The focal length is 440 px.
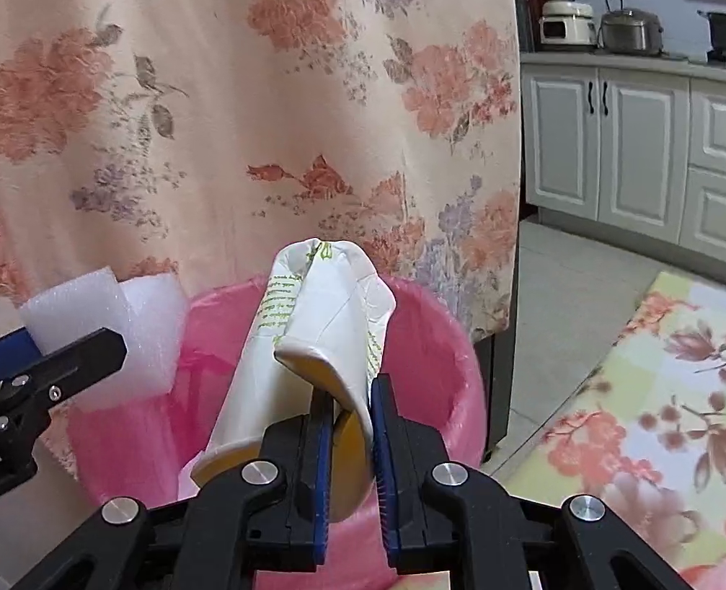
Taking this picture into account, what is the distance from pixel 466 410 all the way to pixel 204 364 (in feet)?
0.67

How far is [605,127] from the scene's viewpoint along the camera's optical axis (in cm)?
144.6

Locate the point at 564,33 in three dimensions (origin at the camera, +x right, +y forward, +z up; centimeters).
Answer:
(85.6, 148.9, 107.9)

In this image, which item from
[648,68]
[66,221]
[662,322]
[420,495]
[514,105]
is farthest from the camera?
[648,68]

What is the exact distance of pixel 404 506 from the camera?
73 millimetres

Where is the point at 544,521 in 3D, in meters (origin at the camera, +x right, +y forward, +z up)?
(0.035, 0.072, -0.043)

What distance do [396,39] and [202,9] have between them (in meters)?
0.20

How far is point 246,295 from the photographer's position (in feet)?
1.10

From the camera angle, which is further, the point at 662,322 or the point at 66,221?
the point at 662,322

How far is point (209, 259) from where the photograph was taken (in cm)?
37.7

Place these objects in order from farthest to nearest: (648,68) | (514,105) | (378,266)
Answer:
(648,68), (514,105), (378,266)

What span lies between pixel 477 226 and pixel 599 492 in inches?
16.17

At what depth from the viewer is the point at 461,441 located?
0.19m

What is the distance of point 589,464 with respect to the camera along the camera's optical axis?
0.23 meters

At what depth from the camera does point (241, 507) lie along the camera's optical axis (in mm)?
67

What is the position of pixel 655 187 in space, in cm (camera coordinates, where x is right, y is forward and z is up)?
(110.7, 137.8, 39.2)

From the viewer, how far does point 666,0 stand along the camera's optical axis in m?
1.30

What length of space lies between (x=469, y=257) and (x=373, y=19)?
32.3 cm

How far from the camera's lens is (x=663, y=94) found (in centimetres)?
118.9

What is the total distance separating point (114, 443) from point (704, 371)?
0.42 meters

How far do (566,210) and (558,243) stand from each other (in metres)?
0.15

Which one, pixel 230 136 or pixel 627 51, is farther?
pixel 627 51

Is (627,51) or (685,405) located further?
(627,51)
